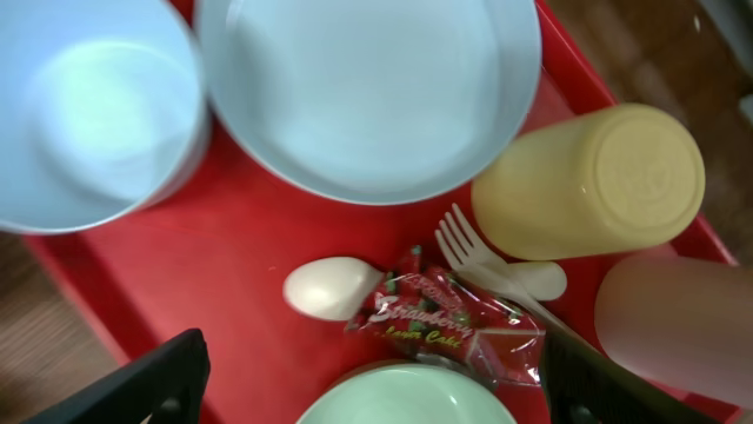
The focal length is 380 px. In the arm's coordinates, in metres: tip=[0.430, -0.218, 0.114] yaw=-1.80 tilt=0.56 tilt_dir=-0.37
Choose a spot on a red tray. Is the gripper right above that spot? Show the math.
Red tray: at (184, 266)
Where the gripper would land: (357, 295)
Gap right in the image: about -0.094 m
Gap up in the image: about 0.014 m
Image right, in the arm's axes = (cos(yaw), sin(yaw)) = (cos(-1.80), sin(-1.80)) = (-0.227, -0.974)
Image up, in the arm's axes = (-sin(yaw), cos(yaw)) = (0.974, -0.227)
Move = gap right * image right + gap up * image up = -0.094 * (-0.227, -0.974) + 0.014 * (0.974, -0.227) = (0.035, 0.088) m
New position = tip + move = (0.430, -0.218) + (0.035, 0.088) = (0.465, -0.130) m
Distance to move = sqrt(0.035^2 + 0.088^2) = 0.095 m
Lined up (within 0.02 m)? 0.095 >= 0.02, so no
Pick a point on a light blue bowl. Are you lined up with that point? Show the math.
Light blue bowl: at (372, 92)
Where the gripper would land: (357, 295)
Gap right in the image: about 0.006 m
Gap up in the image: about 0.113 m
Image right, in the arm's axes = (cos(yaw), sin(yaw)) = (cos(-1.80), sin(-1.80)) = (-0.227, -0.974)
Image up, in the arm's axes = (-sin(yaw), cos(yaw)) = (0.974, -0.227)
Move = gap right * image right + gap up * image up = 0.006 * (-0.227, -0.974) + 0.113 * (0.974, -0.227) = (0.109, -0.031) m
New position = tip + move = (0.430, -0.218) + (0.109, -0.031) = (0.539, -0.249) m
Distance to move = sqrt(0.109^2 + (-0.031)^2) = 0.113 m
Lined up (within 0.02 m)? 0.113 >= 0.02, so no
